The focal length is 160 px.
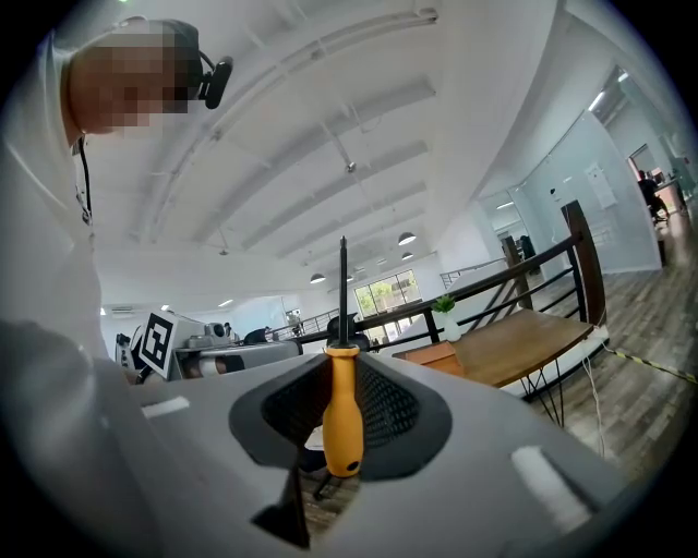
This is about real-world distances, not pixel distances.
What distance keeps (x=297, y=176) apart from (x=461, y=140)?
118.43 inches

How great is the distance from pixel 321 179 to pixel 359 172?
90.2 cm

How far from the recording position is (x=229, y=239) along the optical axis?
403.4 centimetres

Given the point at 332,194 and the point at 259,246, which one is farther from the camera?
the point at 259,246

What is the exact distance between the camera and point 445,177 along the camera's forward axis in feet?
9.770

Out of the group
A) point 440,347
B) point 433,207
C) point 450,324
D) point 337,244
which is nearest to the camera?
point 440,347

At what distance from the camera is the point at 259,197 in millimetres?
3138

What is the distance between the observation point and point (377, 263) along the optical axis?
754.8cm

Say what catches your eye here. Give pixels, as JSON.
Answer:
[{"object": "black shaft", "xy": [341, 288]}]

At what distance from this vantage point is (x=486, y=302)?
2.155m

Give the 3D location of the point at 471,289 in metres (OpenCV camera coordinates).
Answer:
(0.915, 0.109, 1.021)

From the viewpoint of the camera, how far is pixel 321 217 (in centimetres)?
468.9

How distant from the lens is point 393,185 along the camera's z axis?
4.183 meters

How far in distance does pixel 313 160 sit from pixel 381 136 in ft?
4.535

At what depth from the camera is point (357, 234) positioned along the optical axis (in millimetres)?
6155

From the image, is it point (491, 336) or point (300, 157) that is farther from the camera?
point (300, 157)

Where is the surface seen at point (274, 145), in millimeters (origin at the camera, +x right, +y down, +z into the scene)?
(-1125, -2056, 2118)

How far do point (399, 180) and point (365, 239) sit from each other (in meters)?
2.827
